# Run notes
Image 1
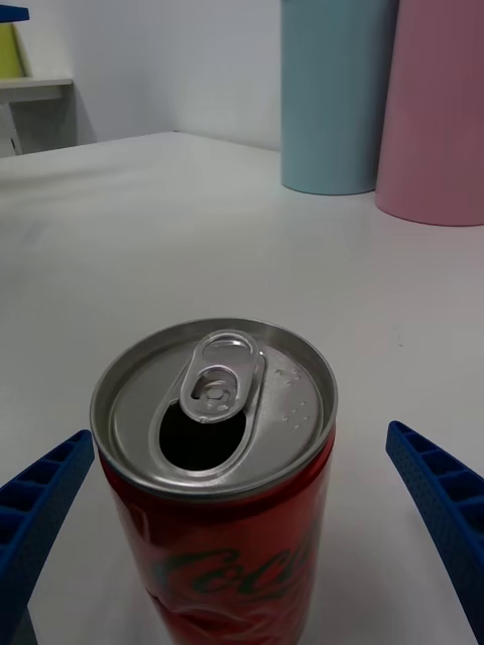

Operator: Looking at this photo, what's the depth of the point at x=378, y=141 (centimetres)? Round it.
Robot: 50 cm.
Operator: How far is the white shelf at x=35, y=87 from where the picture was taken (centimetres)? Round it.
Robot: 146 cm.
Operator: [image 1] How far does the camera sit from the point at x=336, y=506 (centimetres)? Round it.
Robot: 17 cm.
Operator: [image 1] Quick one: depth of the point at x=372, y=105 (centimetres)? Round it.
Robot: 47 cm.
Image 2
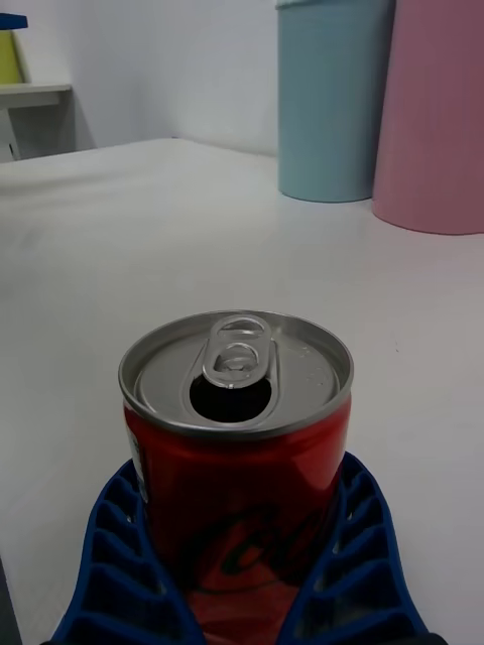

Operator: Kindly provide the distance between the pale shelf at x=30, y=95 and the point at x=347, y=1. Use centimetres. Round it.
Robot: 147 cm.
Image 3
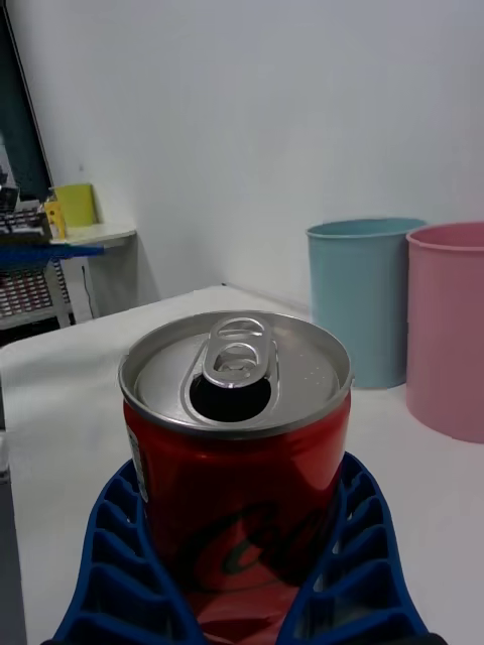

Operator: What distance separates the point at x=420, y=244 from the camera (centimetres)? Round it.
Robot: 42 cm.
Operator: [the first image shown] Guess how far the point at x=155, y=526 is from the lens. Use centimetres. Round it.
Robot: 7 cm.
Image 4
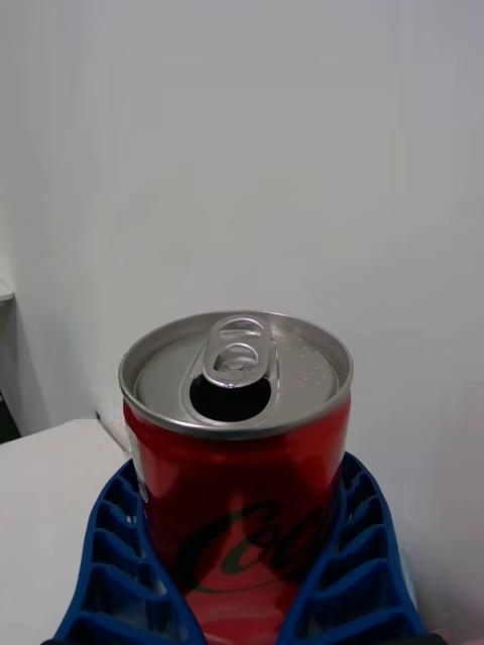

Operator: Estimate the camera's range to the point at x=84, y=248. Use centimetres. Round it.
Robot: 69 cm.
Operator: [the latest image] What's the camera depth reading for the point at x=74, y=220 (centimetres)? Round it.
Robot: 70 cm.
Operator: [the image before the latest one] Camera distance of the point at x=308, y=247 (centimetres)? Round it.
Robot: 56 cm.
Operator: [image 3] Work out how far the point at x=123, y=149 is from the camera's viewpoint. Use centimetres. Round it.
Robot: 159 cm.
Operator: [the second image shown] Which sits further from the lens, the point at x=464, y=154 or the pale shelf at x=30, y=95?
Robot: The pale shelf at x=30, y=95.
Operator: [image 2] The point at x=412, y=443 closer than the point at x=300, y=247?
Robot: Yes.
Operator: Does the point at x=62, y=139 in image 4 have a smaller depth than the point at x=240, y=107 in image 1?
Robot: Yes.
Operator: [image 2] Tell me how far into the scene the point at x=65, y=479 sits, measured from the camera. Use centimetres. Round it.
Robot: 19 cm.
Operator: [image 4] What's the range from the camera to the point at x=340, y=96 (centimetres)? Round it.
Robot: 25 cm.
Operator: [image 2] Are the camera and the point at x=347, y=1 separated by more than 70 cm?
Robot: No.
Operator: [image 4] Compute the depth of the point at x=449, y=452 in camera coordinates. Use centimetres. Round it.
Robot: 24 cm.
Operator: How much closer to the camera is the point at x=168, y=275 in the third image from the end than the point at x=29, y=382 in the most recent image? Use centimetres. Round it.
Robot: 112 cm.
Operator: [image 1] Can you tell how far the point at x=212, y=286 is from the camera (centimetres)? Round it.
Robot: 34 cm.
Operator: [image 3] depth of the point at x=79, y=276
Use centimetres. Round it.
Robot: 177 cm.
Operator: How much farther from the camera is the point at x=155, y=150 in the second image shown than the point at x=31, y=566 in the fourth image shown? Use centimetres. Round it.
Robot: 42 cm.
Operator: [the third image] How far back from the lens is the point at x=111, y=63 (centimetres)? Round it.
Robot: 144 cm.
